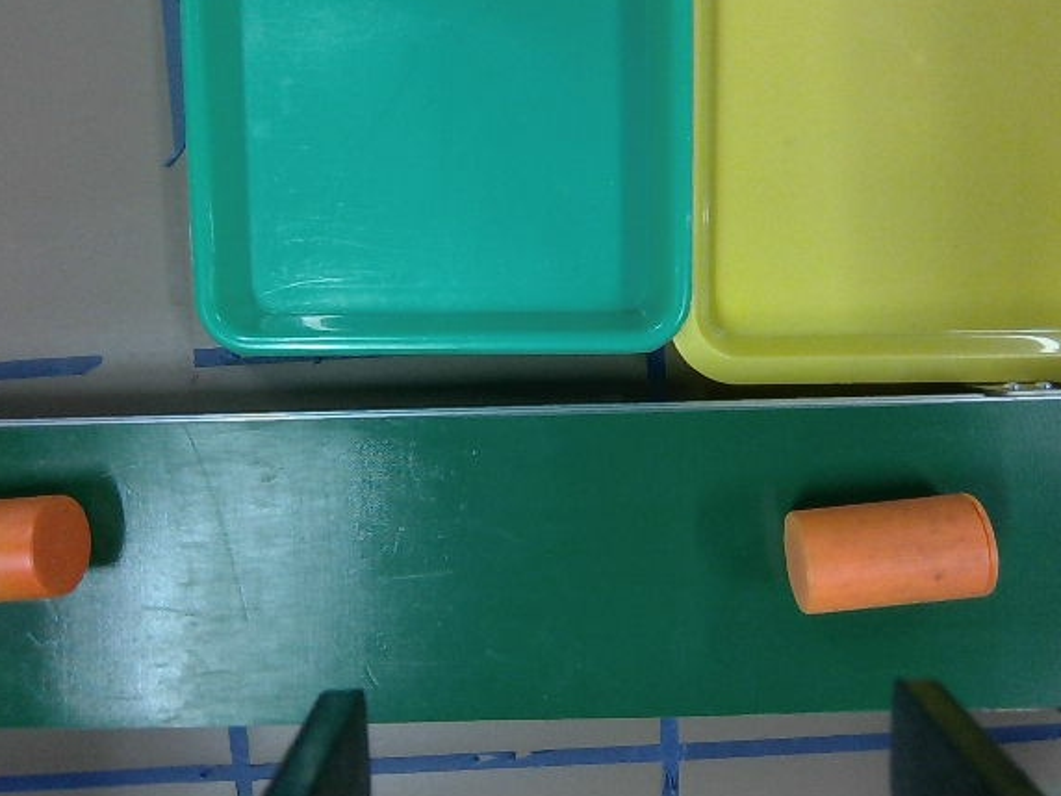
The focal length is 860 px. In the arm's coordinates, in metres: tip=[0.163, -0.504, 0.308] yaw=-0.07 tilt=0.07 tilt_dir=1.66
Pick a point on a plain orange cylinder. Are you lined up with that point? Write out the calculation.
Plain orange cylinder: at (909, 550)
Spot straight below the gripper: (593, 493)
Gap right in the image ≈ 0.139 m
Gap up in the image ≈ -0.025 m
Image right, in the arm's axes = (cos(yaw), sin(yaw)) = (cos(-0.07), sin(-0.07)) = (0.998, -0.070)
Image up, in the arm's axes = (-sin(yaw), cos(yaw)) = (0.070, 0.998)
Move = gap right · image right + gap up · image up = 0.139 · (0.998, -0.070) + (-0.025) · (0.070, 0.998) = (0.137, -0.035) m
New position = tip + move = (0.163, -0.504) + (0.137, -0.035) = (0.300, -0.539) m
Length of the move = √(0.137² + (-0.035)²) = 0.141 m
Lined up (within 0.02 m)? 0.141 ≥ 0.02, so no
